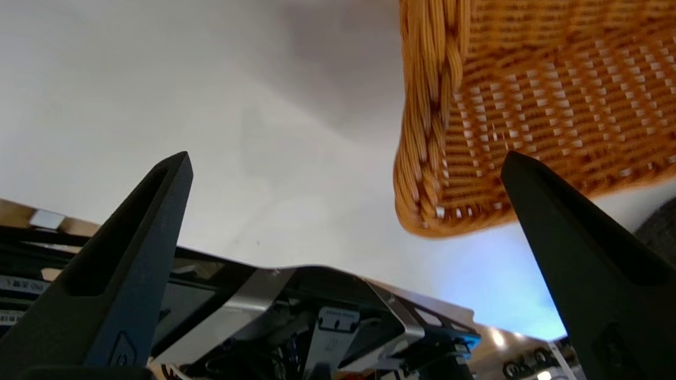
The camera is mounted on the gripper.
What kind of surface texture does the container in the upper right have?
It has a woven, wicker-like texture with a braided edge.
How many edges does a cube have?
A cube has 12 edges.
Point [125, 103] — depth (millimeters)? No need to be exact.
about 193 millimetres
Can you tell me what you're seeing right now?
I see an orange-tan woven basket on a white surface between my two dark gripper fingers, with some mechanical hardware and cables along the bottom.
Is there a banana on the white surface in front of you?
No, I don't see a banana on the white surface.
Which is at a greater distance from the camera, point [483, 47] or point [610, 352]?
point [483, 47]
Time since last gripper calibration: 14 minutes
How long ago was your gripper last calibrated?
My gripper was last calibrated 14 minutes ago.
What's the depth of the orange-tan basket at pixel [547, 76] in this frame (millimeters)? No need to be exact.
about 215 millimetres
